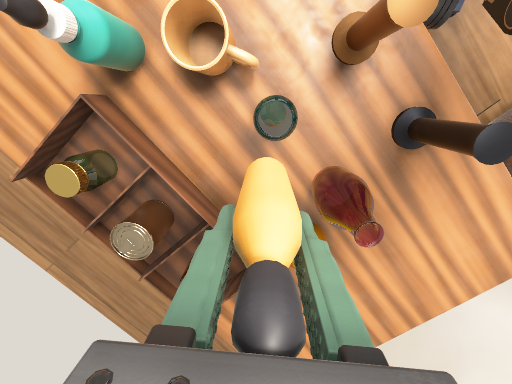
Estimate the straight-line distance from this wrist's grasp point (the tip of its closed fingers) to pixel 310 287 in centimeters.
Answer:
7.4

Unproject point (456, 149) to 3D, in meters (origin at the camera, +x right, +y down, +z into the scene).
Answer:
(0.212, -0.045, 0.265)

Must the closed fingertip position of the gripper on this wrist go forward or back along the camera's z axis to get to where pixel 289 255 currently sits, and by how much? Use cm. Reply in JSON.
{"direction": "back", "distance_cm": 6.9}

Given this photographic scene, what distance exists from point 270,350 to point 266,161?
0.147m

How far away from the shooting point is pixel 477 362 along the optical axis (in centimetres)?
89.8

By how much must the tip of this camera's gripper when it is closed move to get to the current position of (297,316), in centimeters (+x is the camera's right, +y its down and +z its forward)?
(0.5, 1.4, -10.3)

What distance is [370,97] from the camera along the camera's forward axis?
1.164ft

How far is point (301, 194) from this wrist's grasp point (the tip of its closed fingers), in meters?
0.252

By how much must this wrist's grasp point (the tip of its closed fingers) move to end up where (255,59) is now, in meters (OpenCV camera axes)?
(-0.006, -0.169, 0.118)

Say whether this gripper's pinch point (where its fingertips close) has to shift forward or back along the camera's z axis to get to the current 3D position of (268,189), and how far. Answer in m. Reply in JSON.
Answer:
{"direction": "back", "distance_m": 0.040}

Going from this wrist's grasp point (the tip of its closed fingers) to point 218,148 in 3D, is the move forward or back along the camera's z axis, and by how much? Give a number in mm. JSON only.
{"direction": "forward", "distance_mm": 222}

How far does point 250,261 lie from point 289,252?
16 millimetres

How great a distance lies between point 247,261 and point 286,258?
1.5cm

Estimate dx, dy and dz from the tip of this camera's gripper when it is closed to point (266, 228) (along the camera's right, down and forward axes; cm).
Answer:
(-0.1, -0.3, -6.6)

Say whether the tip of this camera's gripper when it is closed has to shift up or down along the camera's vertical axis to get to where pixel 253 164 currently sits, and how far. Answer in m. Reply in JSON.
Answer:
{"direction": "up", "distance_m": 0.040}

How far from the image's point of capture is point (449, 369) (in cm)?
93.6

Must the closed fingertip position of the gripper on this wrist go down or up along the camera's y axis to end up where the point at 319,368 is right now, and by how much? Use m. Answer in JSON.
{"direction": "down", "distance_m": 0.020}

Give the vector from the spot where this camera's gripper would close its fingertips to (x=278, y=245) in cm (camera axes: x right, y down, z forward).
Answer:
(0.3, 0.2, -7.2)

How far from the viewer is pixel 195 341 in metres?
0.070

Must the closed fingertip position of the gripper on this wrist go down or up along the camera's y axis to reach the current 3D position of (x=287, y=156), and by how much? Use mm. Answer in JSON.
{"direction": "up", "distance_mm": 73}
